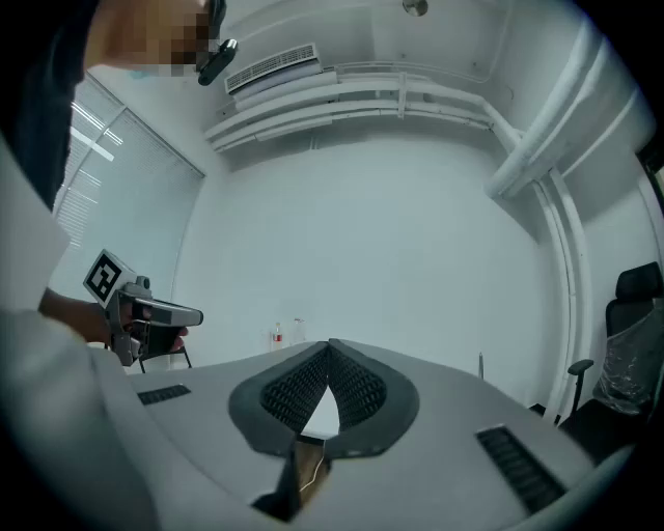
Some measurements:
**Please report the distance between the lens and pixel (305, 122).**
4.1 ft

**Report the depth difference of pixel (324, 142) with respect to pixel (388, 300).**
1.5 ft

**Quick one: depth of pixel (331, 193)?**
4.1 ft

**Looking at this photo, what's the depth of pixel (244, 295)?**
3.9 ft

**What is the distance between the camera and pixel (412, 131)?**
4.3 ft

**Depth estimate for pixel (403, 156), please.**
4.1 ft

